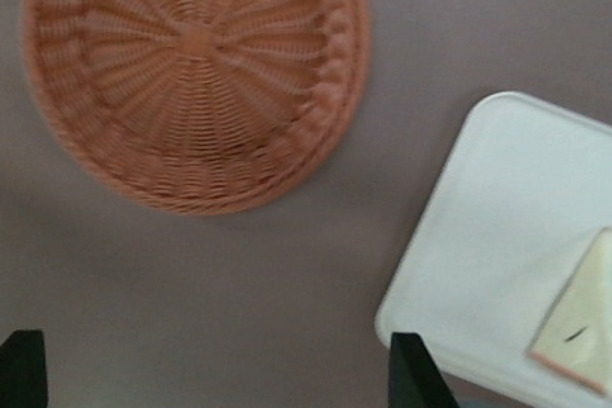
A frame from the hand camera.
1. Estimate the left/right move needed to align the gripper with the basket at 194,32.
Roughly 1.9 inches left for the basket at 194,32.
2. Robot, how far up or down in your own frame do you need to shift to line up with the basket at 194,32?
Offset is 3.8 inches up.
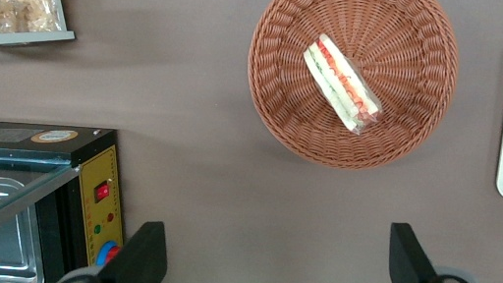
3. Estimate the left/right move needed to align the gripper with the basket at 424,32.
Roughly 7.1 inches right for the basket at 424,32.
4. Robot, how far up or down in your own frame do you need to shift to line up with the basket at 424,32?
Offset is 3.6 inches up.
